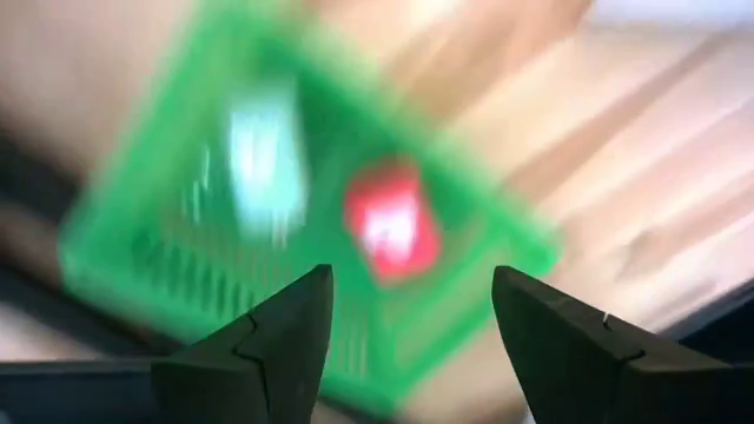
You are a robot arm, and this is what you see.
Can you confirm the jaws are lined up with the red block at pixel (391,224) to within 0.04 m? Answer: yep
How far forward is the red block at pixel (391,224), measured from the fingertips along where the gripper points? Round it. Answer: 9 cm
